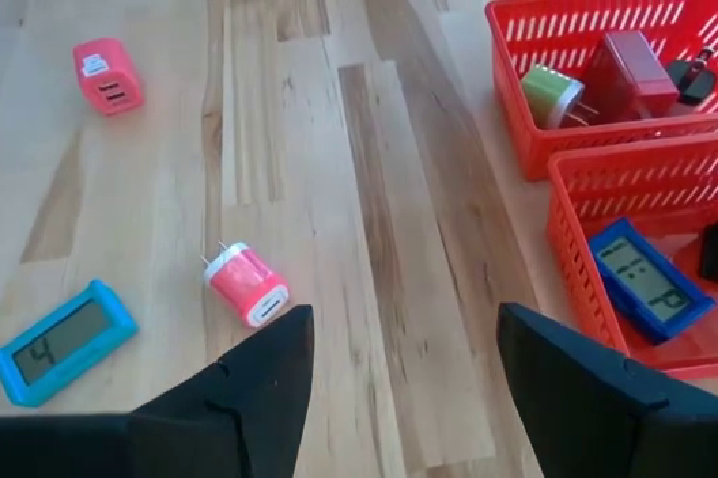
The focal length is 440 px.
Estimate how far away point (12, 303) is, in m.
0.256
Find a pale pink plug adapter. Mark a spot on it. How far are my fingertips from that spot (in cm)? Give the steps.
Where the fingertips would meet: pixel (415, 317), depth ≈ 10.9 cm
Pale pink plug adapter: pixel (246, 284), depth ≈ 22.4 cm
Ahead = object depth − fingertip depth = 22.4 − 10.9 = 11.5 cm
Right of the fingertips ≈ -7.5 cm
Down from the fingertips ≈ 0.3 cm
Distance = √(ahead² + right² + down²) = √(11.5² + (-7.5)² + 0.3²) = 13.7 cm
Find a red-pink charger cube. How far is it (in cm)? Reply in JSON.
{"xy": [108, 75], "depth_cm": 30.1}
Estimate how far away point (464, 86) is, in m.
0.322
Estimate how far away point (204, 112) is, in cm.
32.2
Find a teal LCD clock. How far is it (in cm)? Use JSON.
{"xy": [61, 341], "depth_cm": 23.1}
